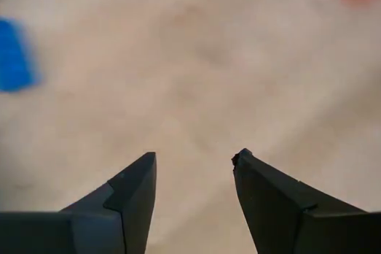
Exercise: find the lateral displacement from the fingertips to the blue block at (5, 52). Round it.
For the blue block at (5, 52): 0.17 meters to the left.
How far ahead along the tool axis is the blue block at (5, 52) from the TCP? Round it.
Looks like 0.13 meters.
